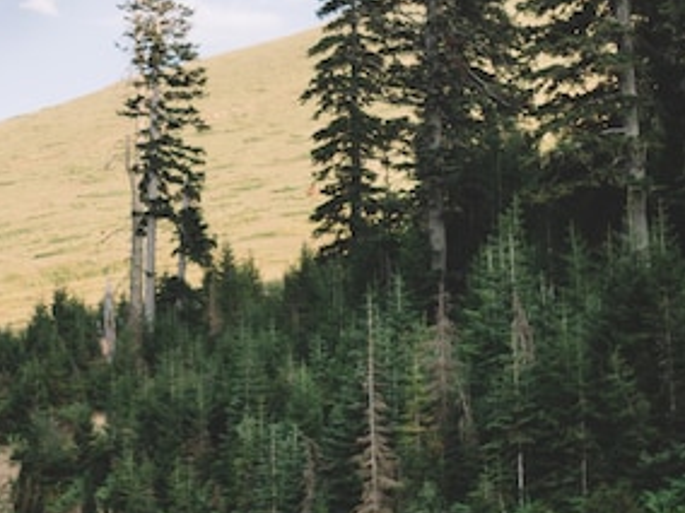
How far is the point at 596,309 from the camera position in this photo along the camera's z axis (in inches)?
737

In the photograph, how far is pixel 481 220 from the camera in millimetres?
30049

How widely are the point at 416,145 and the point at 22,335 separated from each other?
2209 cm

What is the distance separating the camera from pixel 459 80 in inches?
1097

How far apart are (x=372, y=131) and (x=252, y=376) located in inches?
441

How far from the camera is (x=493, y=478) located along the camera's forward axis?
1751 cm

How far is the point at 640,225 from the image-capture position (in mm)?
21973

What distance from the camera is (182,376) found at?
88.8 feet

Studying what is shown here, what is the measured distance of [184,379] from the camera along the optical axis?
2630cm

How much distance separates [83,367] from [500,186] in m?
18.6

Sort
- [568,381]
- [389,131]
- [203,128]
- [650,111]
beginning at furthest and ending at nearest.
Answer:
[203,128]
[389,131]
[650,111]
[568,381]

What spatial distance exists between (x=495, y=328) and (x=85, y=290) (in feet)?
143

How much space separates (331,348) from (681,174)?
424 inches

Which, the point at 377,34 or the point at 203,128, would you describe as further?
the point at 203,128

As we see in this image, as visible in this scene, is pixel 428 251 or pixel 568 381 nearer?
pixel 568 381

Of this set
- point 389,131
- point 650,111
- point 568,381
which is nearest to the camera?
point 568,381

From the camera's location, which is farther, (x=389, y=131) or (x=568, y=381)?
(x=389, y=131)

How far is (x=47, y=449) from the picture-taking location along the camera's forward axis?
92.0 feet

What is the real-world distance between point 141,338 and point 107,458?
23.5ft

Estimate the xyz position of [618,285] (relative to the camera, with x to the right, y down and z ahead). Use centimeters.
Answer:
(564, 59, 1897)

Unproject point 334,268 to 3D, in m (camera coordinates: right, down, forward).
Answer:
(-0.39, 0.43, 31.19)

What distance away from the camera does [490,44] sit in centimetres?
2837

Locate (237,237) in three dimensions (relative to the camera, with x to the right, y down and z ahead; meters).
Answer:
(-8.11, -1.47, 64.37)
